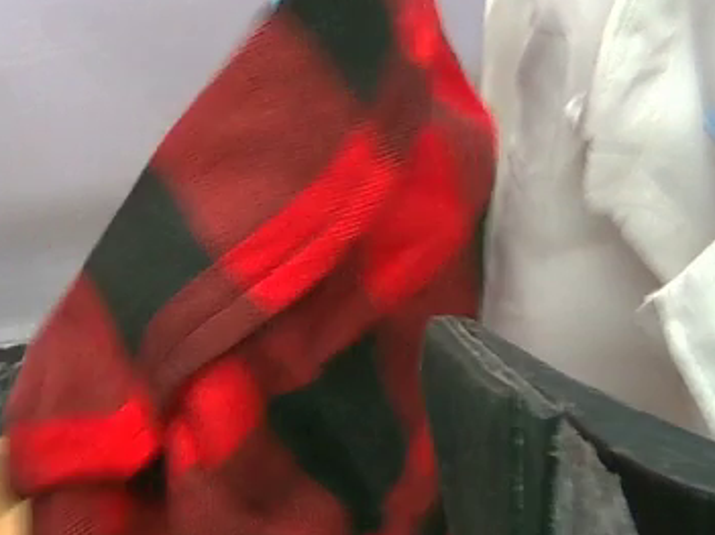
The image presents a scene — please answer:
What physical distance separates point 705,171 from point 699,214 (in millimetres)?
14

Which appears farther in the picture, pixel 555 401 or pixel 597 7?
pixel 597 7

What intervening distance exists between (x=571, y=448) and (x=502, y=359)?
30 millimetres

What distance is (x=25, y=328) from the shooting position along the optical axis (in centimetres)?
74.5

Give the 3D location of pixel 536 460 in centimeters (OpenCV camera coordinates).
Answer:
(2.1, 2.3, 9.9)

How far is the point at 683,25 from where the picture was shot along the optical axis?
0.889 feet

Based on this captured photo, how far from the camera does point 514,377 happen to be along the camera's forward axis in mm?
112

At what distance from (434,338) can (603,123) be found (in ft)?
0.58

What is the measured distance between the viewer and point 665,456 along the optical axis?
8.5 centimetres

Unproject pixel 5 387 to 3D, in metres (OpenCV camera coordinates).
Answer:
(-0.324, 0.111, 0.706)

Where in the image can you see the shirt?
(267, 354)

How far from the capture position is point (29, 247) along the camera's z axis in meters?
0.67

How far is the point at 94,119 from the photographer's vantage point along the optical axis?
0.57 metres

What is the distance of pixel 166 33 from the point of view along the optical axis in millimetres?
524

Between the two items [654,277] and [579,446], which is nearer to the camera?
[579,446]

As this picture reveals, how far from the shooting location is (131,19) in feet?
1.69
